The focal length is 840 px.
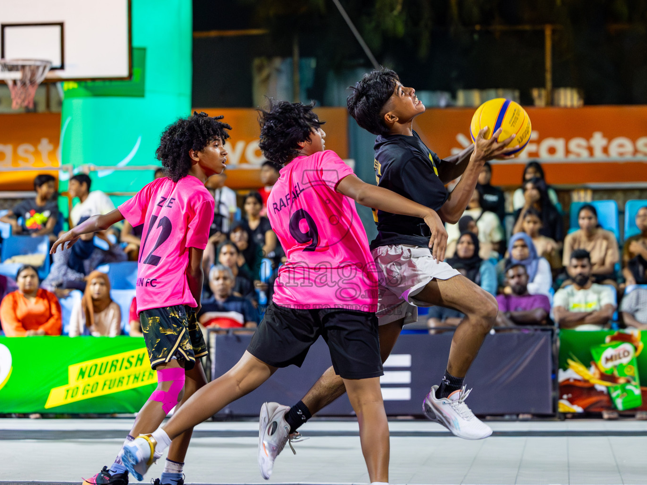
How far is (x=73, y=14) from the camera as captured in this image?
14.3 m

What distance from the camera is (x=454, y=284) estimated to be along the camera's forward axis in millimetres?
4542

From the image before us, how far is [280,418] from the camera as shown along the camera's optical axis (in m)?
4.90

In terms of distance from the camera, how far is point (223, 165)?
17.0ft

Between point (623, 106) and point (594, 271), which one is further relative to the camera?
point (623, 106)

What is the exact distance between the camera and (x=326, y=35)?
16.8 meters

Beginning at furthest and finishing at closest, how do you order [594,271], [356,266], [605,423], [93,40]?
[93,40]
[594,271]
[605,423]
[356,266]

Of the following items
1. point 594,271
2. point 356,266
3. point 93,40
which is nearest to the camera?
point 356,266

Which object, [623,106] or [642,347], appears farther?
[623,106]

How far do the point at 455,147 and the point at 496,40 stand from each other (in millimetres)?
2622

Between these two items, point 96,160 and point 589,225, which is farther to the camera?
point 96,160

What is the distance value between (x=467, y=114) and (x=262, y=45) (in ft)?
14.9

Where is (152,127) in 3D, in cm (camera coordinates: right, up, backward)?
(-317, 214, -1558)

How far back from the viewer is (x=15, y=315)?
1085 cm

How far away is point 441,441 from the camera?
26.2ft

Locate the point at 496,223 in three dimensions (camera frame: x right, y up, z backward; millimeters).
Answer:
(2525, 274, -12226)

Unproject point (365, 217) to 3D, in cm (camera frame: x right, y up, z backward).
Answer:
(62, 38, -1253)

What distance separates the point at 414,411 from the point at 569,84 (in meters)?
9.18

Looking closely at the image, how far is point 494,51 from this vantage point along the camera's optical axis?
54.5ft

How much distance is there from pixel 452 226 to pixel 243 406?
4563mm

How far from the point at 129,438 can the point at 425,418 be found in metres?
5.60

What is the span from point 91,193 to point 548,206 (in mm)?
7019

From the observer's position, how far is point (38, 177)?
13.6 m
